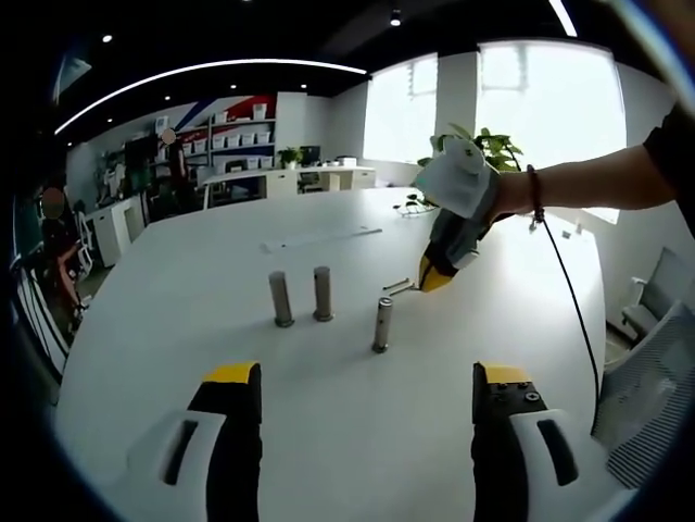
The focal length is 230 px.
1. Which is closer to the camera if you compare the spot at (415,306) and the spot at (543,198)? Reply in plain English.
the spot at (543,198)
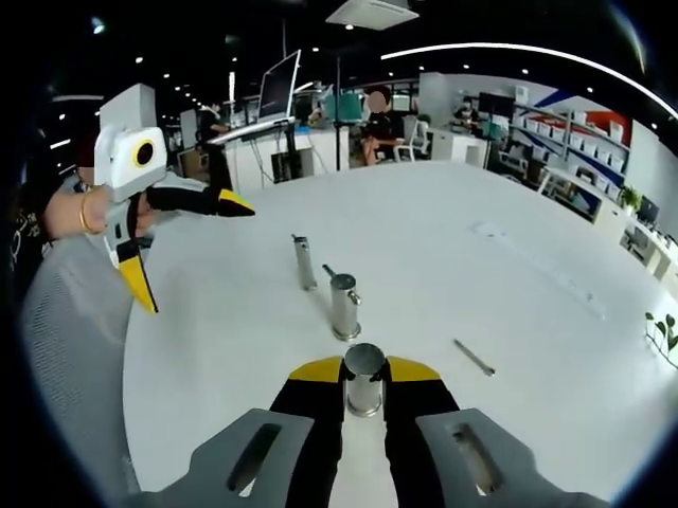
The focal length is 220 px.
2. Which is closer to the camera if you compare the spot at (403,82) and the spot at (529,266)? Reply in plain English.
the spot at (529,266)
